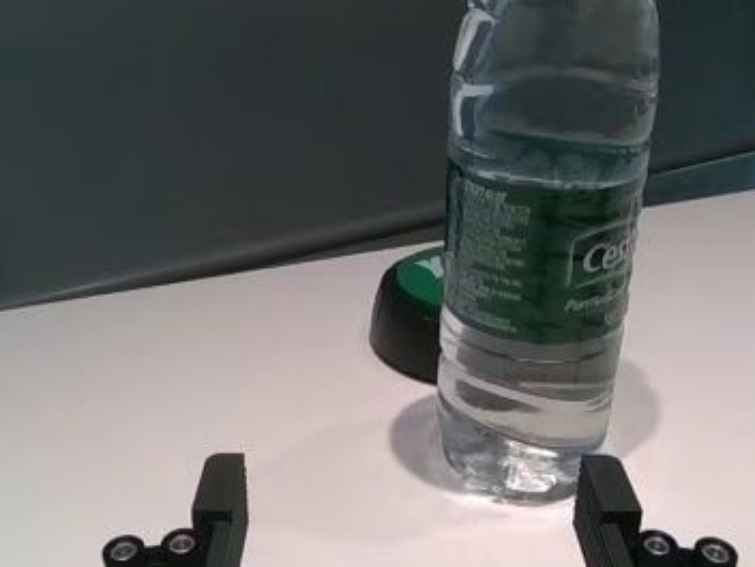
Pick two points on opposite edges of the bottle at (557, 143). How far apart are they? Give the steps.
True span ≈ 5.7 cm
Endpoints: (450, 135), (649, 150)
Apparent span = √((649 − 450)² + (150 − 135)²) = 200 px
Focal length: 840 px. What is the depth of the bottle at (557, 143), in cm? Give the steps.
Distance from the camera = focal length × true span / apparent span = 840 × 5.7 / 200 = 23.9 cm
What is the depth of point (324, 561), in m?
0.26
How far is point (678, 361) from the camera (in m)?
0.37
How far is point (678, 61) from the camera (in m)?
1.16
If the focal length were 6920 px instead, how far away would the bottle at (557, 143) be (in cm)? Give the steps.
Distance from the camera = focal length × true span / apparent span = 6920 × 5.7 / 200 = 197.2 cm
